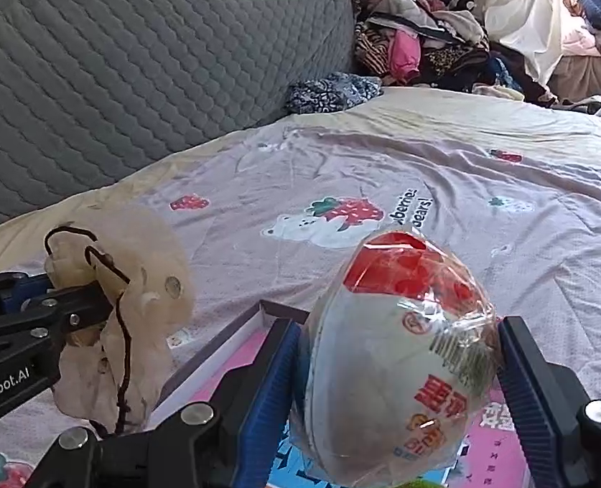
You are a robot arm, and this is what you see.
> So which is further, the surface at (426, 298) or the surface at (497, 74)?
the surface at (497, 74)
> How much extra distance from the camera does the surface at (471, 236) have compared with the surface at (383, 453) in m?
~0.491 m
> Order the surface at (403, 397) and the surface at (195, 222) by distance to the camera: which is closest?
the surface at (403, 397)
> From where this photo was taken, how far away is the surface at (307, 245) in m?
~0.599 m
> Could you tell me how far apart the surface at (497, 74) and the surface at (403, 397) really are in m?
~2.030 m
